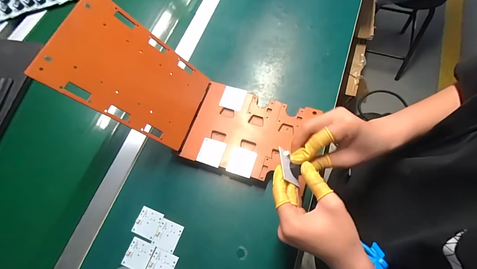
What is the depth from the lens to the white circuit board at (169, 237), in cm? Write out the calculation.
Edges: (174, 222), (161, 248)
True size across the line of sight ≈ 5.3 cm
Size in the image = √((174 - 161)² + (248 - 222)²) = 29 px
Focal length ≈ 230 px
Depth = focal length · true size / size in the image = 230 · 5.3 / 29 = 42.0 cm
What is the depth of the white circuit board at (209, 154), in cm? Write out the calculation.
Edges: (216, 139), (206, 164)
True size across the line of sight ≈ 5.0 cm
Size in the image = √((216 - 206)² + (164 - 139)²) = 27 px
Depth = focal length · true size / size in the image = 230 · 5.0 / 27 = 42.6 cm
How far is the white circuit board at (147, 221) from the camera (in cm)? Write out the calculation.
Edges: (154, 210), (141, 236)
True size across the line of sight ≈ 5.4 cm
Size in the image = √((154 - 141)² + (236 - 210)²) = 29 px
Depth = focal length · true size / size in the image = 230 · 5.4 / 29 = 42.8 cm
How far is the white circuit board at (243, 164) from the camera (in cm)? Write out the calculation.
Edges: (245, 148), (237, 175)
True size across the line of sight ≈ 5.1 cm
Size in the image = √((245 - 237)² + (175 - 148)²) = 28 px
Depth = focal length · true size / size in the image = 230 · 5.1 / 28 = 41.9 cm
